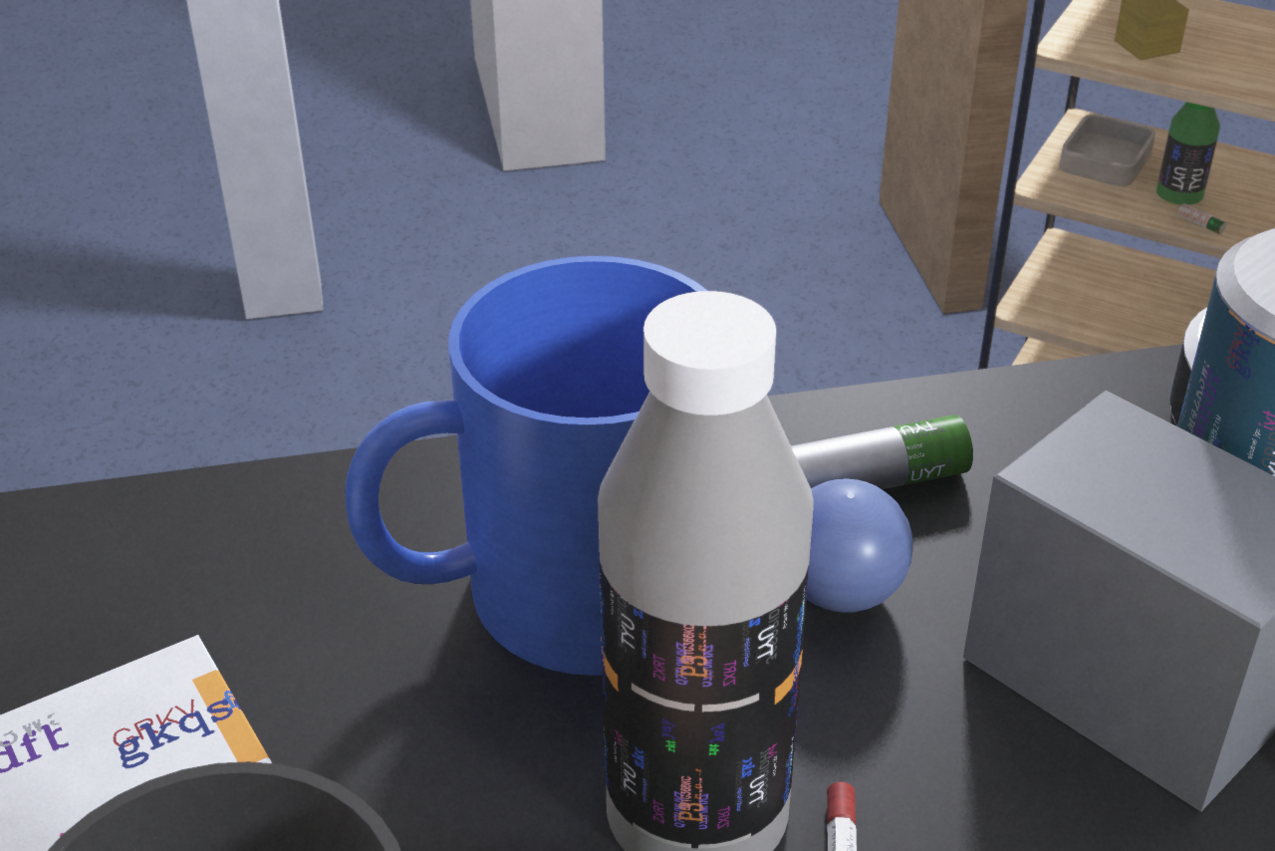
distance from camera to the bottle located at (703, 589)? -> 400 mm.
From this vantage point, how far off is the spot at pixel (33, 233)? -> 2419 mm.
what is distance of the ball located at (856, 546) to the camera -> 525 mm.
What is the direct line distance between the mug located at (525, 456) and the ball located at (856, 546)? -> 112 mm.
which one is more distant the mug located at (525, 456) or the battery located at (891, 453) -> The battery.
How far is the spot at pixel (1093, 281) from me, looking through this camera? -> 1997 mm.
